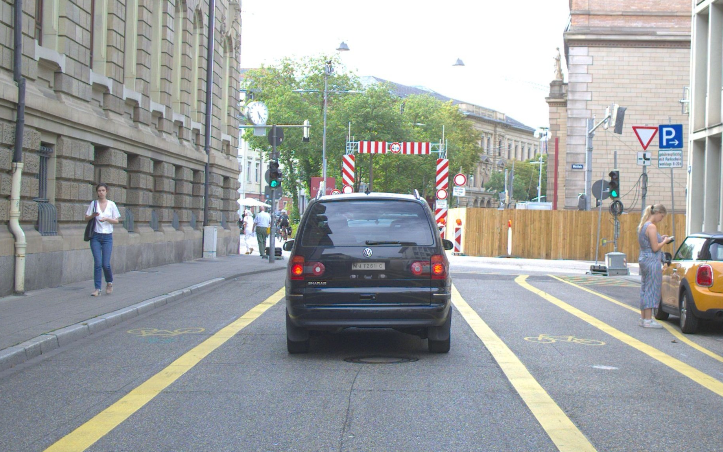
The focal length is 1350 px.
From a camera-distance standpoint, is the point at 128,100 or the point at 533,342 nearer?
the point at 533,342

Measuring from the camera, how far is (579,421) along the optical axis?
10.4 m

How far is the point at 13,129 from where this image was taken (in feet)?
67.0

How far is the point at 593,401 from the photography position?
11491mm

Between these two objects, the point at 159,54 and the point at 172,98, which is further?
the point at 172,98

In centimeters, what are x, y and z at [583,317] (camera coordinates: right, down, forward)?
(353, 144, 2143)

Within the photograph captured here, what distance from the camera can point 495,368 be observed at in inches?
535

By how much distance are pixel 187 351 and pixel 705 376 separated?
18.4 ft

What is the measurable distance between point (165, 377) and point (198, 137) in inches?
1034

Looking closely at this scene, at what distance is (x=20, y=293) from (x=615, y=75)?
1669 inches

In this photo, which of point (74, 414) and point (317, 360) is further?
point (317, 360)

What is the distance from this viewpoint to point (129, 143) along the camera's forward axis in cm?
2892

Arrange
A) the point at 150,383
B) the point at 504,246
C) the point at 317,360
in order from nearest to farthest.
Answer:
the point at 150,383
the point at 317,360
the point at 504,246

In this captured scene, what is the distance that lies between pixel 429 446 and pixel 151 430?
209 centimetres

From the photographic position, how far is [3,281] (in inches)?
780

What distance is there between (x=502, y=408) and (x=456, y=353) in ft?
11.2

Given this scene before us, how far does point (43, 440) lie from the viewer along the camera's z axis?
9.22m

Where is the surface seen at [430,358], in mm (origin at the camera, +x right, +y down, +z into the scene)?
(729, 1399, 14309)

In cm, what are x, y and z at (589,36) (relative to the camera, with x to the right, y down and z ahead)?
(996, -824, 5898)

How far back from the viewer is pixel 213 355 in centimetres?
1467

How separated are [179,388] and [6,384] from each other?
5.50 feet

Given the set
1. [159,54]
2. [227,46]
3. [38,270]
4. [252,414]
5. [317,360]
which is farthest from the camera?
[227,46]

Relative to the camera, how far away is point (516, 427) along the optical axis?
9.84 metres
